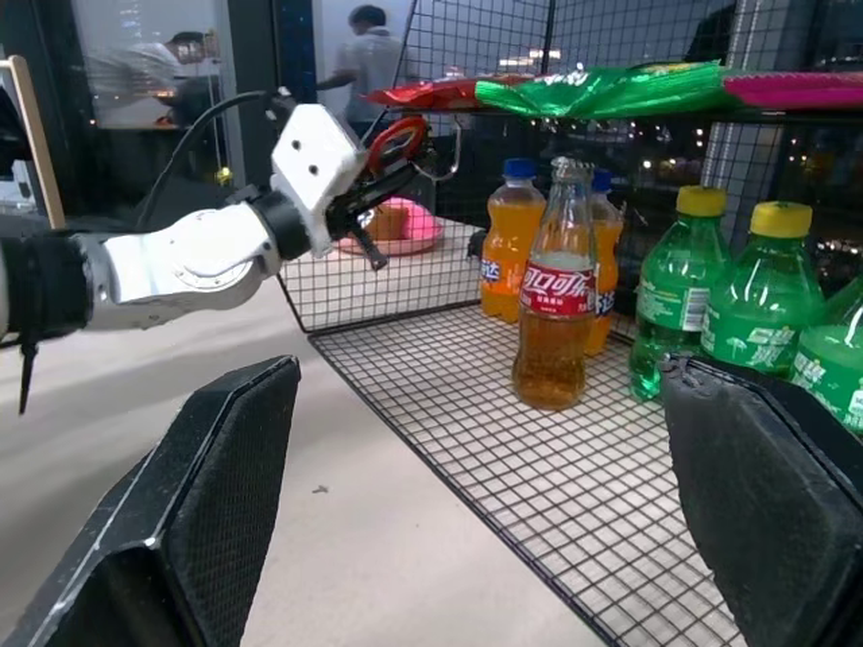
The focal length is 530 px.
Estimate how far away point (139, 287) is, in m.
0.305
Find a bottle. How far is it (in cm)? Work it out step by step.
Location: (556, 317)
Edges: (547, 409), (571, 161)
Size in the image = √((571 − 547)² + (409 − 161)²) = 249 px
Actual size ≈ 17.4 cm
Distance = focal length × actual size / size in the image = 530 × 17.4 / 249 = 37.0 cm
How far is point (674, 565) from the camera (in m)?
0.257
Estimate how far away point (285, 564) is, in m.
0.255
